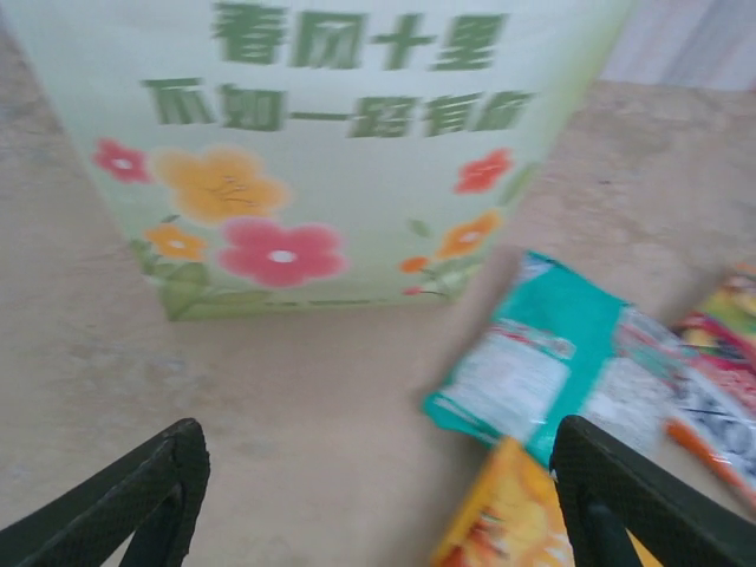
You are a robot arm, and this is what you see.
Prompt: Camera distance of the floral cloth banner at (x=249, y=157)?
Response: It's roughly 17.6 cm from the lens.

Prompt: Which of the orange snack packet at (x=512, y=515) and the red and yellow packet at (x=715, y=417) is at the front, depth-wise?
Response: That would be the orange snack packet.

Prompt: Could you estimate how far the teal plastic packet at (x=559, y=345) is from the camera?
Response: Its depth is about 29.5 cm.

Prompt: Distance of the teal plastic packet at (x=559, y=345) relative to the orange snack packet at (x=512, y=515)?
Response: ~11.0 cm

